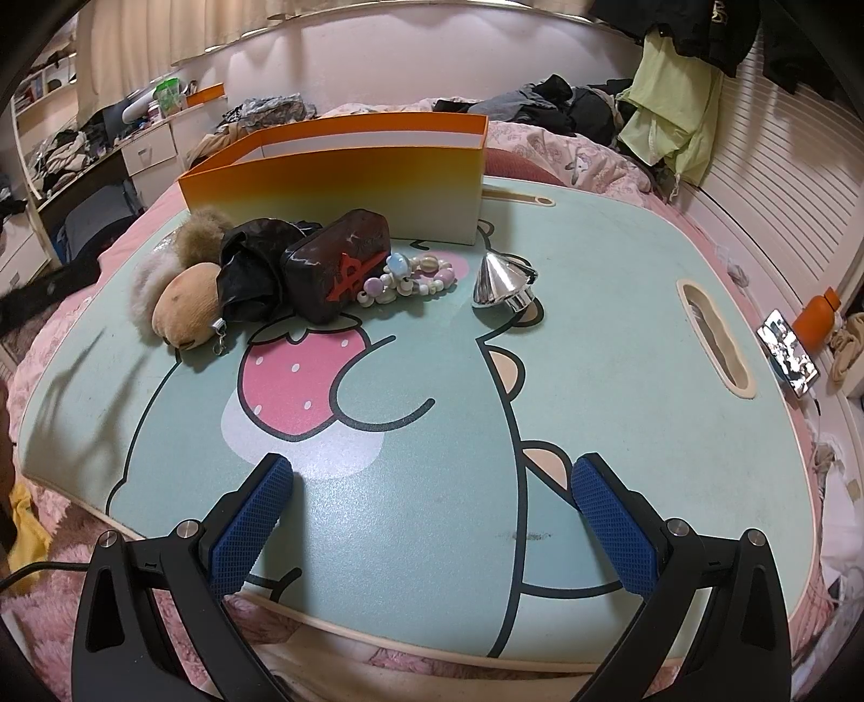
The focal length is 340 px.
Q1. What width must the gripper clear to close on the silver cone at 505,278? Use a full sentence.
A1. The silver cone at 505,278 measures 2.6 centimeters across.

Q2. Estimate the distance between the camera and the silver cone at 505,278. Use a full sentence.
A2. The silver cone at 505,278 lies at roughly 15.0 centimeters from the camera.

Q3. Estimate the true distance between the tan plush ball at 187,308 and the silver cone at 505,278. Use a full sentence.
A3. As the crow flies, the tan plush ball at 187,308 to the silver cone at 505,278 is 16.2 centimeters.

